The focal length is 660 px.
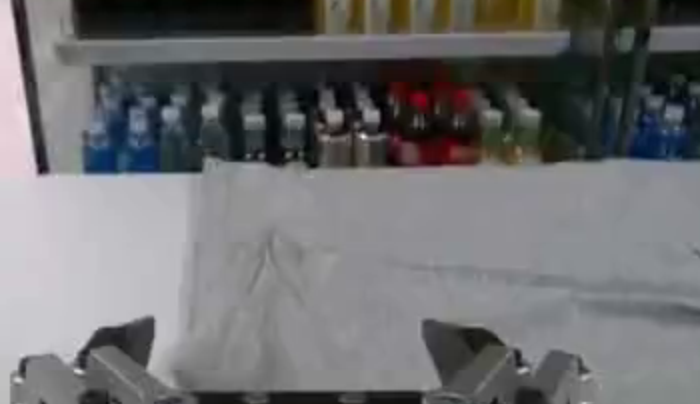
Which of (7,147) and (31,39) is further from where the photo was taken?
(7,147)

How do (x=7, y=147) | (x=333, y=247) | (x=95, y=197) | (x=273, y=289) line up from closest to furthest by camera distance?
(x=273, y=289) → (x=333, y=247) → (x=95, y=197) → (x=7, y=147)

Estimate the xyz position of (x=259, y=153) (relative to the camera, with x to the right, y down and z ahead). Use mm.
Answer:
(-171, -91, 1216)

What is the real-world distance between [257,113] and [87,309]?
3.180 ft

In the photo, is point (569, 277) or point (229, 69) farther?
point (229, 69)

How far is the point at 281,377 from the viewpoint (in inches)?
10.19

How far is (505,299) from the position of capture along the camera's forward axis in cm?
31.6

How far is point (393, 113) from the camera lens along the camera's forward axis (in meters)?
1.25

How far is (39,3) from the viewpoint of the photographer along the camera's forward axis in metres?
1.01

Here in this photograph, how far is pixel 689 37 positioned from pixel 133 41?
3.109 ft

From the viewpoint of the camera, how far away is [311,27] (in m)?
1.16

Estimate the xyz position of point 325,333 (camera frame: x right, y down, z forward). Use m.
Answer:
(-0.012, 0.055, 0.285)

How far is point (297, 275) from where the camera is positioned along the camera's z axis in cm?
32.4

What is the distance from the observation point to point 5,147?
1789 mm

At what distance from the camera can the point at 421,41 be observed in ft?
3.76

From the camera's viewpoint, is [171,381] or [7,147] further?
[7,147]

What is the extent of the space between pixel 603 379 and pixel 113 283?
21.5 centimetres

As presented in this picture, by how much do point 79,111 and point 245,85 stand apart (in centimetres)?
35.3

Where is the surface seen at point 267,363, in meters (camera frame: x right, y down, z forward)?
(-0.034, 0.064, 0.265)

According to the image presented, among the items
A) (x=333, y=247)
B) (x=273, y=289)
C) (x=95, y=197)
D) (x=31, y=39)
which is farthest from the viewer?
(x=31, y=39)

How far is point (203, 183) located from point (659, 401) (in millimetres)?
269

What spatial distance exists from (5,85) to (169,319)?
1.72 m

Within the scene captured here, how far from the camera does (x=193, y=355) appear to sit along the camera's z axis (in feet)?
0.87
